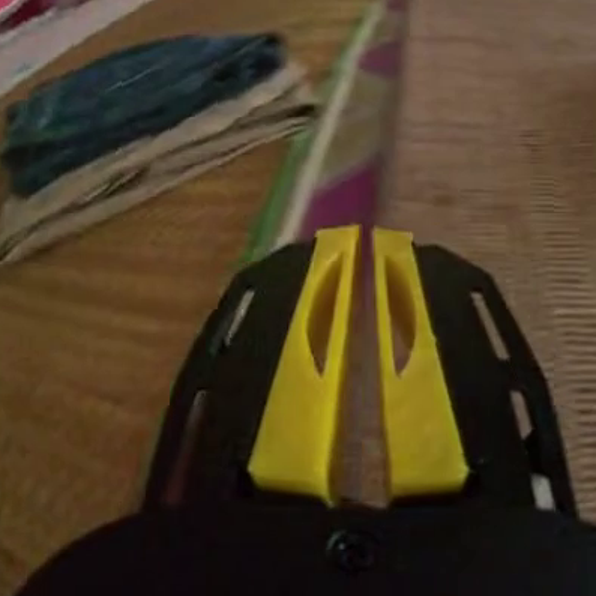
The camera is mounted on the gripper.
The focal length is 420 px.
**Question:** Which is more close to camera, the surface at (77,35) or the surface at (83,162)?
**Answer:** The surface at (83,162).

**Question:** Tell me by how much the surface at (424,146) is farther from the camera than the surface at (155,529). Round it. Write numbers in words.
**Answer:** Fifteen inches.

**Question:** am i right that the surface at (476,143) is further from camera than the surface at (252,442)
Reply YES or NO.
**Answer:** YES.

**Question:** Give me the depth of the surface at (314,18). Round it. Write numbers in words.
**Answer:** Thirty-two inches.

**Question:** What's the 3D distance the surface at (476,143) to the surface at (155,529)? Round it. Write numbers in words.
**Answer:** Nineteen inches.

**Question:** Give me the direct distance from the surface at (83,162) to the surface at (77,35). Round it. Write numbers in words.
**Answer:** Fifty-two inches.

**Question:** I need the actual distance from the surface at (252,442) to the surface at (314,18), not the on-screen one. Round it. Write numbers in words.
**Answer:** Thirty-eight inches.

